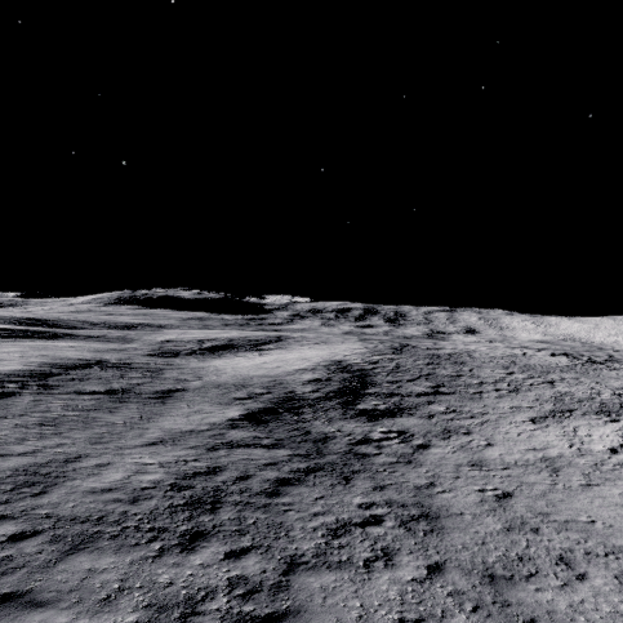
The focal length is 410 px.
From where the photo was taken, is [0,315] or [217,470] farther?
[0,315]

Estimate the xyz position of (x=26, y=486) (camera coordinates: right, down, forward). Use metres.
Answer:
(-7.00, 4.29, 10.12)

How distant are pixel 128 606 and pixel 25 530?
10.7 feet

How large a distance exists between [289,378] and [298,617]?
21366 millimetres

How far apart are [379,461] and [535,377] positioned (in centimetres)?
2339

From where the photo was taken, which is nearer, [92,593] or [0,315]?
[92,593]

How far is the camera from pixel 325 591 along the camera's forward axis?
7844mm

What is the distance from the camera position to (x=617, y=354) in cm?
5782

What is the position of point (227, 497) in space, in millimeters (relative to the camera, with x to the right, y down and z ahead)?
(-2244, 4884, 11178)

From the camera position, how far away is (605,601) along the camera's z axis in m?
8.68

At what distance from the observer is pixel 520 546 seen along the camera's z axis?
1055 centimetres

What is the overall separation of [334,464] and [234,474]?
376cm

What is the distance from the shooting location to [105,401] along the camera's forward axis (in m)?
19.2

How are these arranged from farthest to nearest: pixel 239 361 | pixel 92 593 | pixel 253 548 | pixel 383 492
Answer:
1. pixel 239 361
2. pixel 383 492
3. pixel 253 548
4. pixel 92 593

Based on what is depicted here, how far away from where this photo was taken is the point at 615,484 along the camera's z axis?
15318 millimetres

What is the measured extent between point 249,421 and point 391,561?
422 inches

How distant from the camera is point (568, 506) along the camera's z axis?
13184 mm

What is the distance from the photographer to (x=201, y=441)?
15.6 m

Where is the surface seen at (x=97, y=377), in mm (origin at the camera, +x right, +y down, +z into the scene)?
(-12471, 3819, 23715)

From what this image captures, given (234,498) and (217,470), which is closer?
(234,498)

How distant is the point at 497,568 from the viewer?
9.47 m

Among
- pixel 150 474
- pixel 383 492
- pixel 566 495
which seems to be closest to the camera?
pixel 150 474

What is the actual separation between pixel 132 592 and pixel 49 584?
1.34 m
